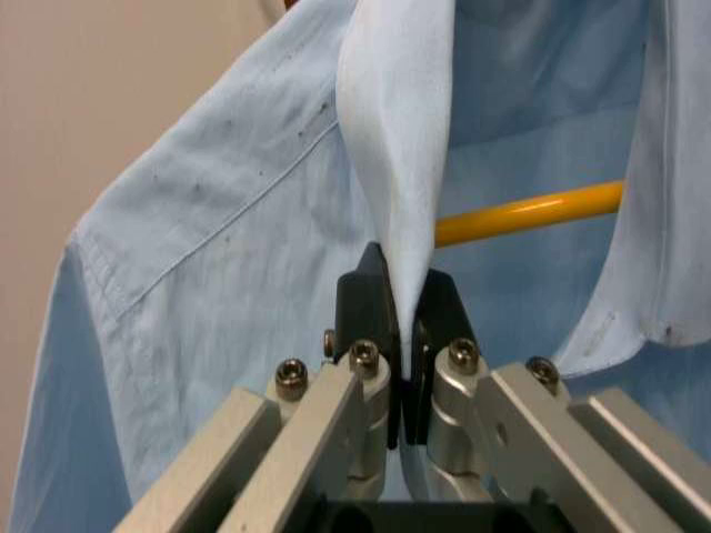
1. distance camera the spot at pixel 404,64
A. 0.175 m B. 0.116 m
B. 0.116 m
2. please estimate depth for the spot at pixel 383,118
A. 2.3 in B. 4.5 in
B. 4.5 in
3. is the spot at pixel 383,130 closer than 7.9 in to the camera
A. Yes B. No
A. Yes
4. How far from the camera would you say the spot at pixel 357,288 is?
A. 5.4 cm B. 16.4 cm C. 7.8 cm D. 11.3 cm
D. 11.3 cm
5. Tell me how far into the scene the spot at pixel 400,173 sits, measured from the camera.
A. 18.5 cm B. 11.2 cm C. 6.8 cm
B. 11.2 cm
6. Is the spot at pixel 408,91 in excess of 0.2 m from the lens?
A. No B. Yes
A. No
